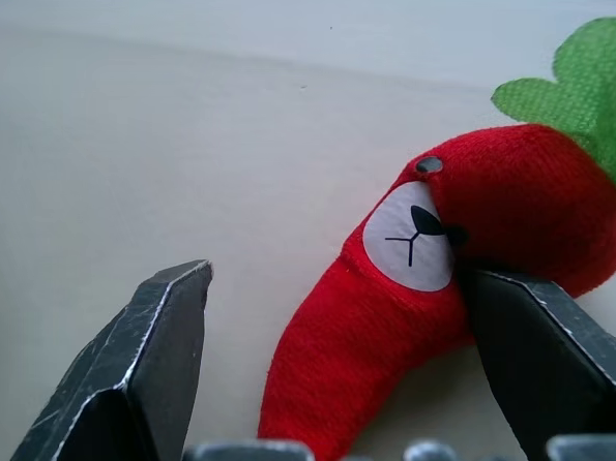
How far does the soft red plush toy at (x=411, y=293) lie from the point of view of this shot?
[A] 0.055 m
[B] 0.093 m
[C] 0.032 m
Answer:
[B] 0.093 m
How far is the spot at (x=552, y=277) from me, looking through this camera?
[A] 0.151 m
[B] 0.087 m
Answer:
[B] 0.087 m
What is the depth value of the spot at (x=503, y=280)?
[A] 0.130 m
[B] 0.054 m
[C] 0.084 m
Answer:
[C] 0.084 m
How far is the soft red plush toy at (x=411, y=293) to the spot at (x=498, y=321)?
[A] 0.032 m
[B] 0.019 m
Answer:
[B] 0.019 m
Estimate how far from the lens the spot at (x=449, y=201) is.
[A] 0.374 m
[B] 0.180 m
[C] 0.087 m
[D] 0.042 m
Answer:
[C] 0.087 m
